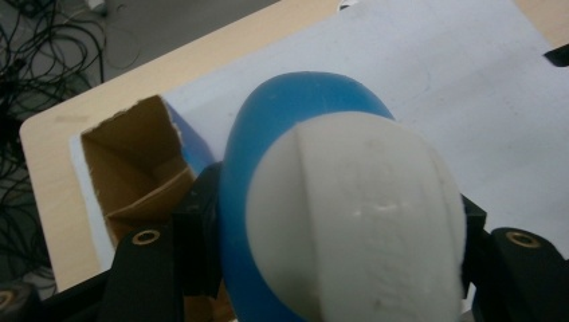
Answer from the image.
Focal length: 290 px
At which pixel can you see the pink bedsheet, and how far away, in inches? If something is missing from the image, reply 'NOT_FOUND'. NOT_FOUND
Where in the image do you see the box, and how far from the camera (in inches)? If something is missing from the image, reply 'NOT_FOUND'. (x=134, y=175), 15.6 inches
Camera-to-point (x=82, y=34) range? 51.2 inches
